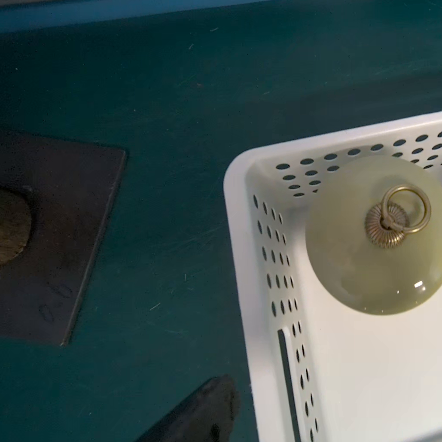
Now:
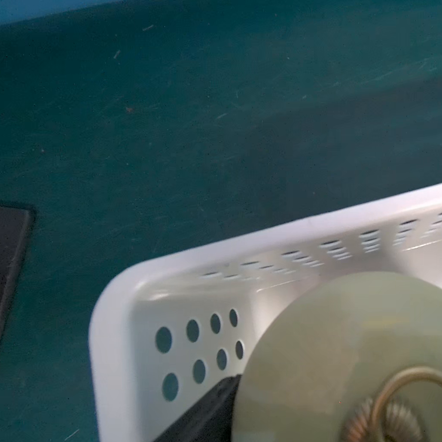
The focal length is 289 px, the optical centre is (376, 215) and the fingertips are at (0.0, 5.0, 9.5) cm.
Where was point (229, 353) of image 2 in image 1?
[279, 235]
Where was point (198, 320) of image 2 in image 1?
[267, 205]
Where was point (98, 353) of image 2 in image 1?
[230, 193]
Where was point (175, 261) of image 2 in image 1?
[270, 150]
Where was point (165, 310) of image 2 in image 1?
[256, 185]
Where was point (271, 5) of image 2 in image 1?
[302, 19]
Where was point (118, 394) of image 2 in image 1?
[243, 218]
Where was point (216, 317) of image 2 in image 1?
[273, 211]
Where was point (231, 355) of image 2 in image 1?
[280, 237]
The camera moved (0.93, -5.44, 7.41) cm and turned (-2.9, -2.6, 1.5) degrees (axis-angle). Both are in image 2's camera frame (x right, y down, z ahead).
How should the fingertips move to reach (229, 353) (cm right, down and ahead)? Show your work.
Same point in image 1: (279, 235)
Lens distortion: small
Without the rotation = (279, 235) rotated by (2.9, 2.6, -1.5) degrees = (294, 222)
Shift in y = 222 - 353 = -131 px
Pixels from centre = 222 - 215 = 7 px
Depth = (focal length * move down - pixels from centre * move ahead) / shift = (289 * (-5.44) - 7 * 7.41) / (-131) = (-1572.16 - 51.87) / (-131) = -1624.03 / (-131) = 12.4 cm
Right of the camera: about -6.3 cm
Down from the camera: about 5.5 cm
From the fingertips = (right, down, depth) - fingertips = (-6.3, 5.5, 12.4) - (0.0, 5.0, 9.5) = (-6.3, 0.5, 2.9) cm
Between the fingers? no
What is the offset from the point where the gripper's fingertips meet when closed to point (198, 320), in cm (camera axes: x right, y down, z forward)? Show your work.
Same point in image 1: (267, 205)
Lens distortion: small
Without the rotation = (267, 205) rotated by (2.9, 2.6, -1.5) degrees = (281, 193)
Shift in y = 193 - 320 = -127 px
Pixels from centre = 193 - 215 = -22 px
Depth = (focal length * move down - pixels from centre * move ahead) / shift = (289 * (-5.44) - (-22) * 7.41) / (-127) = (-1572.16 - (-163.02)) / (-127) = -1409.14 / (-127) = 11.1 cm
Right of the camera: about -6.8 cm
Down from the camera: about 3.7 cm
From the fingertips = (right, down, depth) - fingertips = (-6.8, 3.7, 11.1) - (0.0, 5.0, 9.5) = (-6.8, -1.3, 1.6) cm
Between the fingers? no
